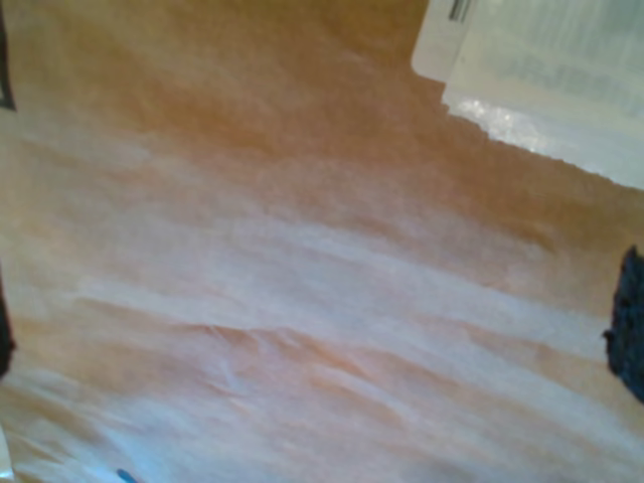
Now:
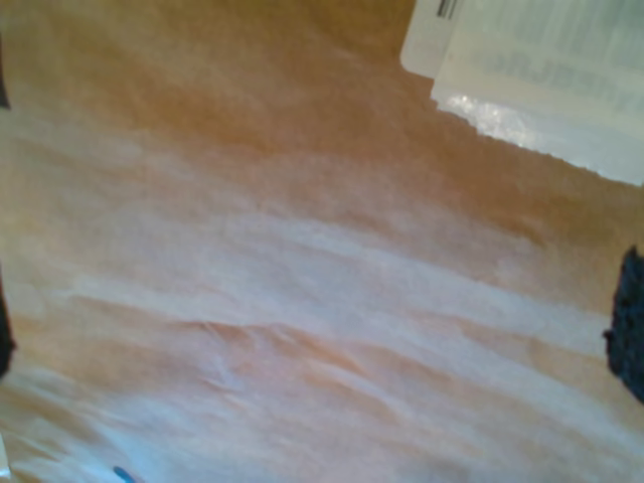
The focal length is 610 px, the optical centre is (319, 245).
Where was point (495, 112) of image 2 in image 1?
[507, 116]
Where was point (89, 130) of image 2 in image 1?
[95, 132]
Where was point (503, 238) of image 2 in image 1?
[513, 244]
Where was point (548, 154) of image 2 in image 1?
[560, 159]
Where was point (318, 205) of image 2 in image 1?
[326, 210]
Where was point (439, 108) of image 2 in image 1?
[450, 112]
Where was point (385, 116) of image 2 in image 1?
[396, 120]
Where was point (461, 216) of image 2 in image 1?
[471, 222]
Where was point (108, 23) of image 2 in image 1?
[115, 25]
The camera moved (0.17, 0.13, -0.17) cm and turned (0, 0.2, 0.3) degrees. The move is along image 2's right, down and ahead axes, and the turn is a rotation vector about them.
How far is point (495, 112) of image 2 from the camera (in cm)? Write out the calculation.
In image 1: (507, 116)
Lens distortion: small
Without the rotation = (507, 116) rotated by (0, -0.2, -0.3) degrees = (504, 115)
Disparity in x = 504 − 495 = 9 px, too small to triangulate
Estimated depth ≈ 13.7 cm
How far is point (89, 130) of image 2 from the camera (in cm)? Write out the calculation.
In image 1: (95, 132)
Lens distortion: small
Without the rotation = (95, 132) rotated by (0, -0.2, -0.3) degrees = (92, 133)
Disparity in x = 92 − 89 = 3 px, too small to triangulate
Estimated depth ≈ 17.5 cm
